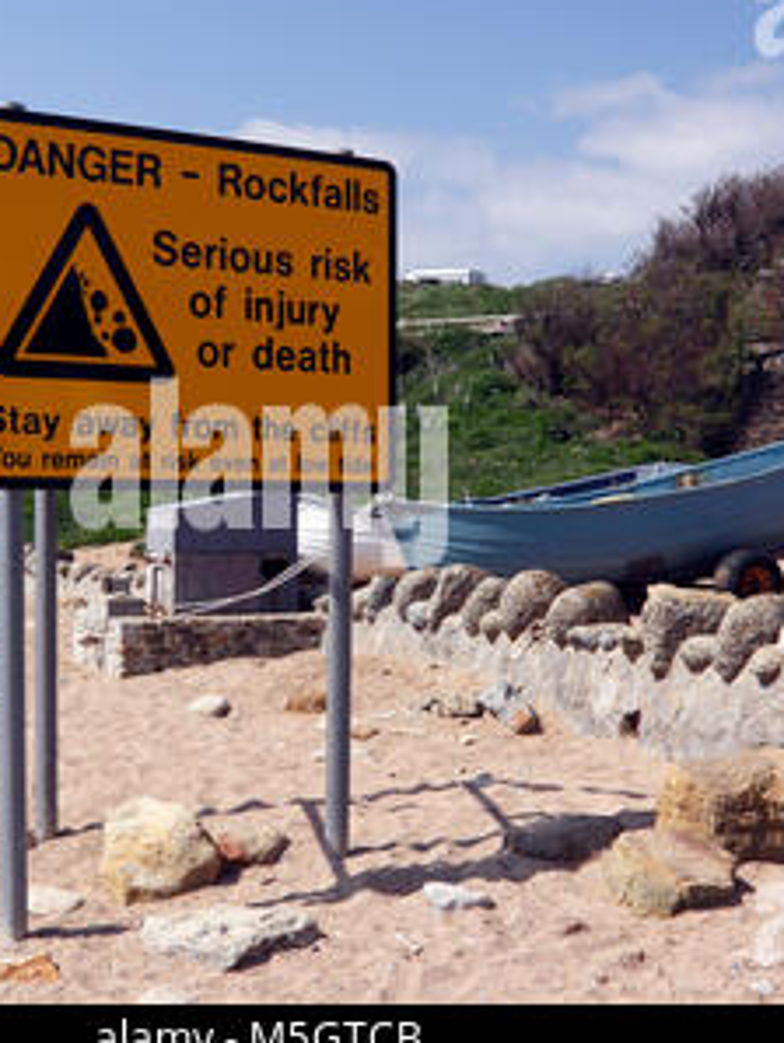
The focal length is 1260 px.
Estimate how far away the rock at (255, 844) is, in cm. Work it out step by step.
Edge pixels: (214, 845), (290, 840)
Actual span ≈ 28.8 cm
Apparent span = sqrt((290 - 214)^2 + (845 - 840)^2) = 76 px
Depth = focal length * actual span / apparent span = 1260 * 28.8 / 76 = 477.5 cm
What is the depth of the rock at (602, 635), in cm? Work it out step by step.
Edge pixels: (566, 637), (638, 638)
Actual span ≈ 36.3 cm
Apparent span = sqrt((638 - 566)^2 + (638 - 637)^2) = 72 px
Depth = focal length * actual span / apparent span = 1260 * 36.3 / 72 = 635.2 cm
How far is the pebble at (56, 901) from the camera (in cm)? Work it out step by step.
Edge pixels: (28, 898), (84, 905)
Actual span ≈ 20.0 cm
Apparent span = sqrt((84 - 28)^2 + (905 - 898)^2) = 56 px
Depth = focal length * actual span / apparent span = 1260 * 20.0 / 56 = 450.0 cm
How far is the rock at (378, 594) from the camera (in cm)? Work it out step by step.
Edge pixels: (385, 573), (373, 620)
Actual span ≈ 36.1 cm
Apparent span = sqrt((385 - 373)^2 + (620 - 573)^2) = 49 px
Depth = focal length * actual span / apparent span = 1260 * 36.1 / 49 = 928.3 cm
